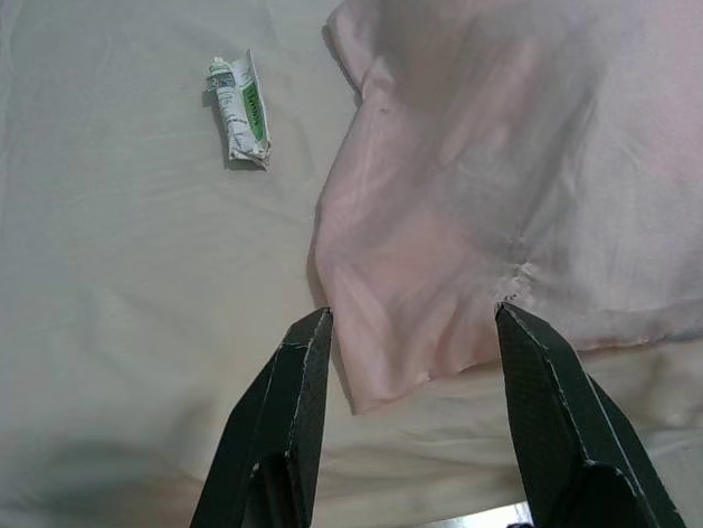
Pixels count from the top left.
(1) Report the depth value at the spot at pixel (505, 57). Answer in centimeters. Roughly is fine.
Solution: 28cm
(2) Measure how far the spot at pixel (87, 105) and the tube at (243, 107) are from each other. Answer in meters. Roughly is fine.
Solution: 0.14m
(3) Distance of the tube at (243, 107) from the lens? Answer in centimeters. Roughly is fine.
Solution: 39cm
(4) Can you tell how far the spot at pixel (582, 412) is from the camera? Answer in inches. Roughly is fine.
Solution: 3in
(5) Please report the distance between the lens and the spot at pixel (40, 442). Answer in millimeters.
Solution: 257mm
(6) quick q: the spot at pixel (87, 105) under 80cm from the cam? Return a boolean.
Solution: true
